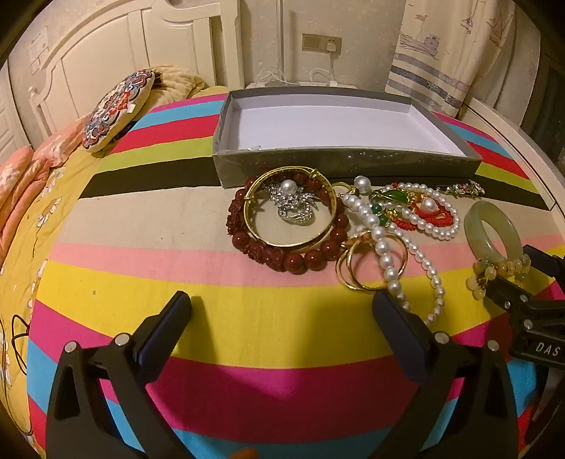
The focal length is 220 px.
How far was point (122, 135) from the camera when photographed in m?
0.568

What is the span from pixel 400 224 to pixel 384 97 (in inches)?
9.78

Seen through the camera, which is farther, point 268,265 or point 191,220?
point 191,220

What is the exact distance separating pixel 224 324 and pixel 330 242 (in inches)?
2.97

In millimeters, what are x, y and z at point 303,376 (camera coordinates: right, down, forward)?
(11, 71, 90)

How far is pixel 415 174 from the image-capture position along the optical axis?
6.74 inches

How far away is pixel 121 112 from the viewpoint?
1.519 ft

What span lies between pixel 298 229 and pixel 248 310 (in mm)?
60

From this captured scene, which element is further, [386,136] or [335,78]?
[335,78]

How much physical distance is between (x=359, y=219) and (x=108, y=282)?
188mm

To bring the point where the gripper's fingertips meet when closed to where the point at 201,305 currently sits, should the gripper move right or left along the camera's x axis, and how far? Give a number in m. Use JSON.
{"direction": "left", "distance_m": 0.045}

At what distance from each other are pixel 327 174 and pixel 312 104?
167 mm

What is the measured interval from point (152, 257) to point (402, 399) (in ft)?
0.588

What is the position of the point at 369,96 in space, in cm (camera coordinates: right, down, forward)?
(13.3, -20.4, 26.3)

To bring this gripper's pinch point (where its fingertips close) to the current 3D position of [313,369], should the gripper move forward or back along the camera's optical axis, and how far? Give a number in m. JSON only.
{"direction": "back", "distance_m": 0.038}

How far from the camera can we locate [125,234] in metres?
0.144

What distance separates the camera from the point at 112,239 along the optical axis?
0.141 metres

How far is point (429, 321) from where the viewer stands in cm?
10.0

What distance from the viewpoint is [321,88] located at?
0.254 m

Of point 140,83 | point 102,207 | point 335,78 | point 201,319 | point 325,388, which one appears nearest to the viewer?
point 325,388

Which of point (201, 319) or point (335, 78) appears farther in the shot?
point (335, 78)

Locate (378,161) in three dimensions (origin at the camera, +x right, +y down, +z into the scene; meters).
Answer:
(0.078, -0.058, 0.158)

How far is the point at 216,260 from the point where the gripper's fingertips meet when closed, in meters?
0.044

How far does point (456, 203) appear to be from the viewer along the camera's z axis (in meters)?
0.158

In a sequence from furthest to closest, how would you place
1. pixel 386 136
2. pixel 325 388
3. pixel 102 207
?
pixel 386 136 > pixel 102 207 > pixel 325 388

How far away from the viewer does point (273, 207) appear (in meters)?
0.153

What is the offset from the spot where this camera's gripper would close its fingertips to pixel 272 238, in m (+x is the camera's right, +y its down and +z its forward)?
(-0.006, -0.031, 0.007)
